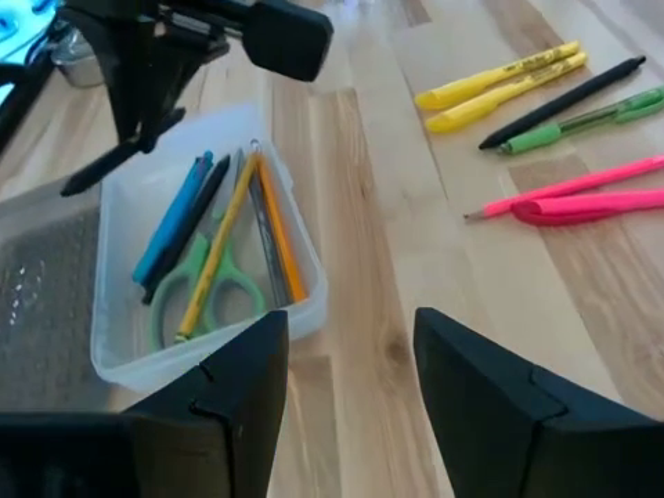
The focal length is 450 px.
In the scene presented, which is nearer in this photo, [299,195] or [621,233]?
[621,233]

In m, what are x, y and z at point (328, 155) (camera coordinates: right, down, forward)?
(-0.003, -0.074, 0.358)

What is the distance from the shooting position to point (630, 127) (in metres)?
0.307

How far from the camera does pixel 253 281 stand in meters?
0.284

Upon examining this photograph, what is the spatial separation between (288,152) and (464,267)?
0.590ft

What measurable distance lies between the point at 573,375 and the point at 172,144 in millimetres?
324

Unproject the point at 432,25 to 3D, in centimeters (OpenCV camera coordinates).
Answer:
(9.9, -22.1, 44.9)

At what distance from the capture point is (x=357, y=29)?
0.478 m

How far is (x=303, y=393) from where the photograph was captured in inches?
9.34

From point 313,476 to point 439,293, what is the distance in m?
0.118

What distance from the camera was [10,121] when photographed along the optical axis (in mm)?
514

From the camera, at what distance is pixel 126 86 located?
238mm

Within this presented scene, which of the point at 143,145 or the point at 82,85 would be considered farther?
the point at 82,85

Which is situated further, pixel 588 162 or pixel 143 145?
pixel 588 162

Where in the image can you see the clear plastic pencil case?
(116, 367)

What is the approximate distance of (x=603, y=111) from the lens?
0.311m

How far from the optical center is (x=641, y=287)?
0.236m

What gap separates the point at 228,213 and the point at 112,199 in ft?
0.318
